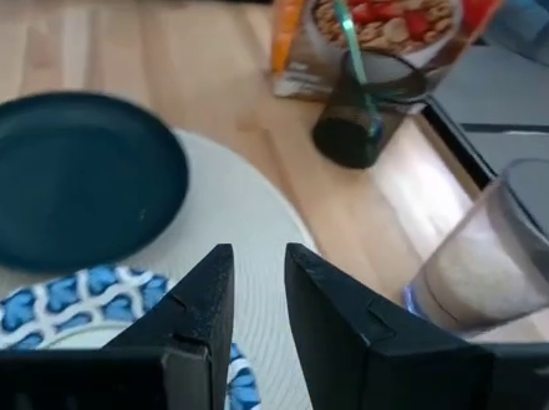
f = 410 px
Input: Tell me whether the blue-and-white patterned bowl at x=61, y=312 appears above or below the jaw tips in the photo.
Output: In the photo, the blue-and-white patterned bowl at x=61, y=312 is below the jaw tips.
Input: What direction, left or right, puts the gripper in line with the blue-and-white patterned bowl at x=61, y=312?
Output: Confirmed: left.
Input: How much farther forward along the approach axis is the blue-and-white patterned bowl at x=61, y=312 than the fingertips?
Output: 4.8 in along the approach axis.
